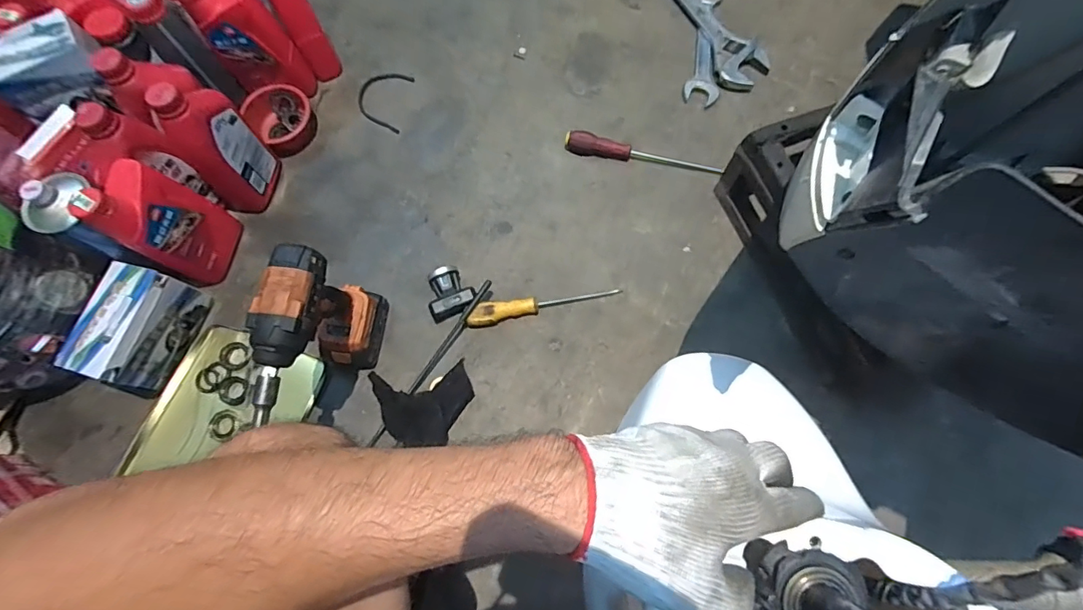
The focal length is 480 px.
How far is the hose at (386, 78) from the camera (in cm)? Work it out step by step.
Edges: (396, 73), (381, 126)
Real size across the line of sight ≈ 10.3 cm
Size in pixels = √((396 − 381)² + (126 − 73)²) = 55 px
Depth = focal length × real size ÷ size in pixels = 480 × 10.3 ÷ 55 = 89.9 cm
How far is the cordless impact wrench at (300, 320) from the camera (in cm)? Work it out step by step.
Edges: (271, 253), (270, 418)
Real size across the line of sight ≈ 21.2 cm
Size in pixels = √((271 − 270)² + (418 − 253)²) = 165 px
Depth = focal length × real size ÷ size in pixels = 480 × 21.2 ÷ 165 = 61.7 cm
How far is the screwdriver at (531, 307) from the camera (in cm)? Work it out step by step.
Edges: (465, 320), (620, 289)
Real size across the line of sight ≈ 24.4 cm
Size in pixels = √((620 − 465)² + (320 − 289)²) = 158 px
Depth = focal length × real size ÷ size in pixels = 480 × 24.4 ÷ 158 = 74.1 cm
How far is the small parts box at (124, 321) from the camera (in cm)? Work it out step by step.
Edges: (167, 276), (103, 384)
Real size across the line of sight ≈ 18.3 cm
Size in pixels = √((167 − 103)² + (384 − 276)²) = 126 px
Depth = focal length × real size ÷ size in pixels = 480 × 18.3 ÷ 126 = 69.7 cm
